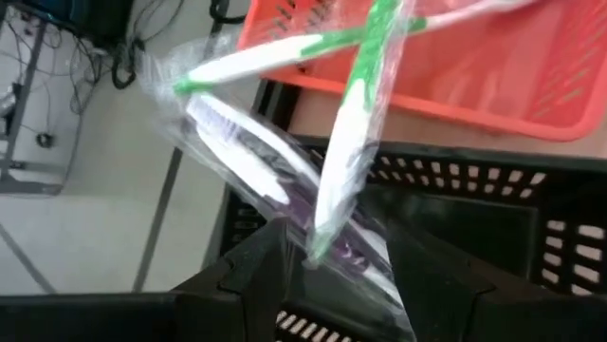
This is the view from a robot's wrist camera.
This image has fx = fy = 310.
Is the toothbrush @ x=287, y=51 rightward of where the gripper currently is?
No.
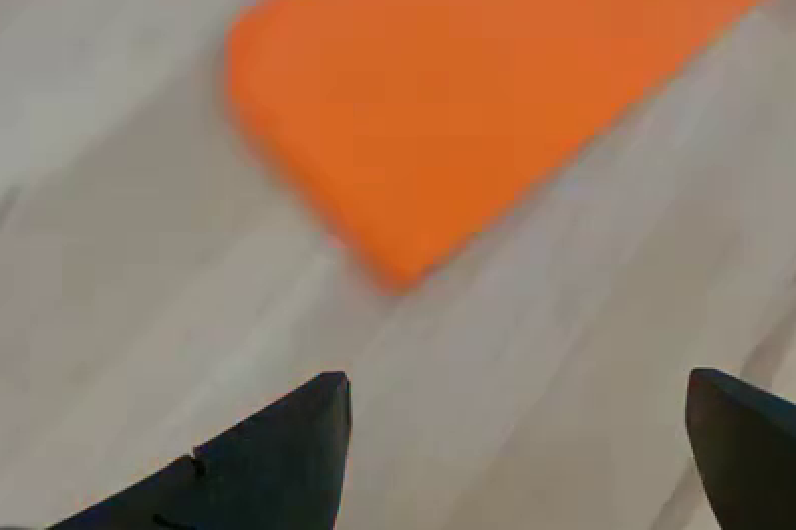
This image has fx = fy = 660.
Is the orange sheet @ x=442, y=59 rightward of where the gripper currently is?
No.
